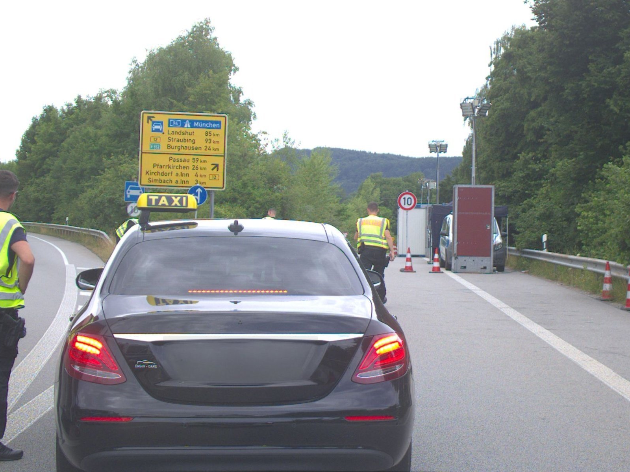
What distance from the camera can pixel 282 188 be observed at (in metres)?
61.0

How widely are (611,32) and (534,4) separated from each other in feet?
11.8

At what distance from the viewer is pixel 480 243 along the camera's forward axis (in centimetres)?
4129

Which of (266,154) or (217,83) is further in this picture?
(217,83)

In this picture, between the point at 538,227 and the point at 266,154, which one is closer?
the point at 538,227

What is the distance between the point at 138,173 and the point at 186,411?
56467 millimetres

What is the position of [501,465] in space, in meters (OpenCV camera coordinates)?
(1.14, 1.40, 8.30)

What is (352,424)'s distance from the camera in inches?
241

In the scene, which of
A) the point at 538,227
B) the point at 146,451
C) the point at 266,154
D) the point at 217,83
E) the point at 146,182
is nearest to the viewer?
the point at 146,451

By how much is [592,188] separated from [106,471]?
38753mm

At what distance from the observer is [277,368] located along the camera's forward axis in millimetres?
6284

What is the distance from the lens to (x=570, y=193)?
50684 millimetres

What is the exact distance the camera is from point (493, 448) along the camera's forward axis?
29.2ft

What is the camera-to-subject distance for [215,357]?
620 centimetres

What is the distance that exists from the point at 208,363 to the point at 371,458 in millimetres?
872

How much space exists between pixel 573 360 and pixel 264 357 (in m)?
8.90

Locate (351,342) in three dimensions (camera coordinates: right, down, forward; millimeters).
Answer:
(169, 487, 6207)

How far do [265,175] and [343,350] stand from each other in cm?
5521

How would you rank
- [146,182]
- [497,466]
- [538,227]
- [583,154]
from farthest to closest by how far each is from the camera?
[146,182] → [538,227] → [583,154] → [497,466]

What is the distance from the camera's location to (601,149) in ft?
138

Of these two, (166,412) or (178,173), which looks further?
(178,173)

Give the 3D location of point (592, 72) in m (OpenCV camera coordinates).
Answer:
(8.95, -5.27, 43.50)

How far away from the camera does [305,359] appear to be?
6336 mm
